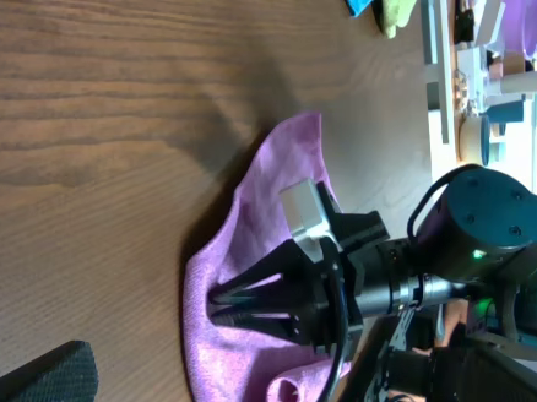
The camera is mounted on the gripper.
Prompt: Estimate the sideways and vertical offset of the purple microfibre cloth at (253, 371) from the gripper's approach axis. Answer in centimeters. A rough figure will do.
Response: Left by 2 cm, down by 21 cm.

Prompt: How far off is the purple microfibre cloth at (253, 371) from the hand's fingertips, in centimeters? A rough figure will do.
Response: 29 cm.

